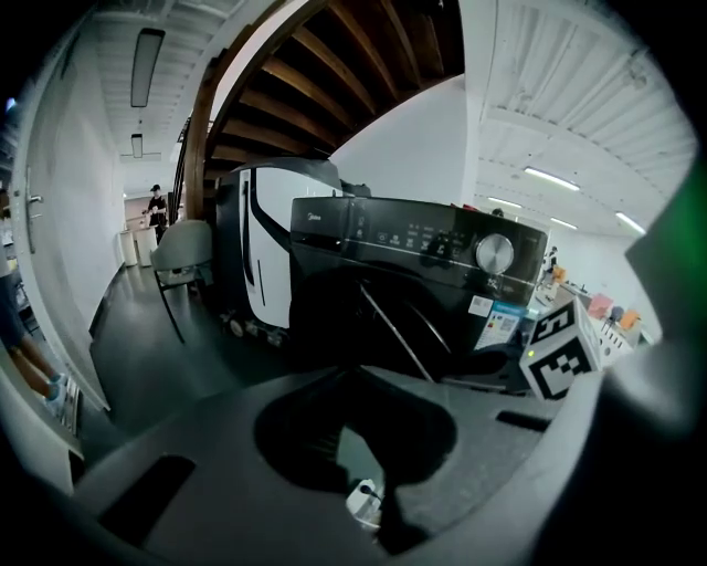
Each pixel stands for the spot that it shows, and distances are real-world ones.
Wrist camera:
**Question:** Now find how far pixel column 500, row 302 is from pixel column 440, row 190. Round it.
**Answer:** 62 inches

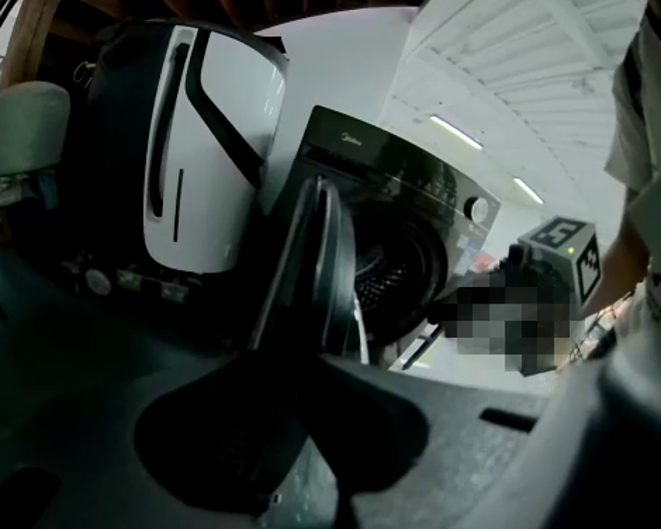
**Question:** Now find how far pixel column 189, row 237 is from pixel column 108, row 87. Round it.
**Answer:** 22 inches

